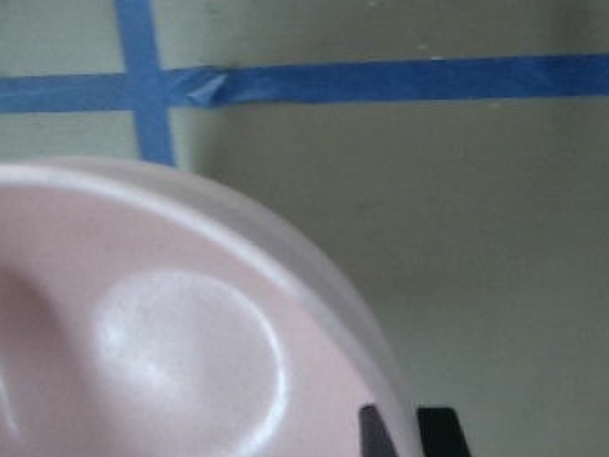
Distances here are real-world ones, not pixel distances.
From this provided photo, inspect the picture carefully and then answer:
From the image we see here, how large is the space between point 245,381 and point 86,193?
5.6cm

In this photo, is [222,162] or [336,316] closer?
[336,316]

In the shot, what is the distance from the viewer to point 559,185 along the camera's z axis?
196 mm

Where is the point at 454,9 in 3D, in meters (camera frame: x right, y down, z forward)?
(0.034, -0.050, 0.187)

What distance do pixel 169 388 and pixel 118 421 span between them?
1.4cm

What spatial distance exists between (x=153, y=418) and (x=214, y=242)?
1.99 inches

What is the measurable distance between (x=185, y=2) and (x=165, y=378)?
0.288 ft

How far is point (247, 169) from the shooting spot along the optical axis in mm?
214

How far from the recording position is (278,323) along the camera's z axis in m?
0.180

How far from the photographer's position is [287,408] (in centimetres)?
18.5

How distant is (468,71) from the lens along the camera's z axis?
19.1cm

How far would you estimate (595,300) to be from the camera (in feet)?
0.670

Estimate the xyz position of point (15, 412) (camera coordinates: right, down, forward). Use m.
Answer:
(-0.061, 0.038, 0.184)

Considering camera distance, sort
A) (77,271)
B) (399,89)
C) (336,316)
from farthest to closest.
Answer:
(399,89)
(77,271)
(336,316)

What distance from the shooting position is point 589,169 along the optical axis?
0.634 ft

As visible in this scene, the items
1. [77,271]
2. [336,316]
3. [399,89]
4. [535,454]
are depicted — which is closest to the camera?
[336,316]

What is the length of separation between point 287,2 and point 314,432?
0.097m

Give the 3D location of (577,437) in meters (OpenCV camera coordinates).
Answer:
(0.070, 0.054, 0.219)

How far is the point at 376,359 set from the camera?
13.7 cm

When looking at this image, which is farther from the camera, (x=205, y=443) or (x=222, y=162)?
(x=222, y=162)

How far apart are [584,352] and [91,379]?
0.118 m

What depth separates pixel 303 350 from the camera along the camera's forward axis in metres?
0.180

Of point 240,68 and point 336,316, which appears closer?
point 336,316
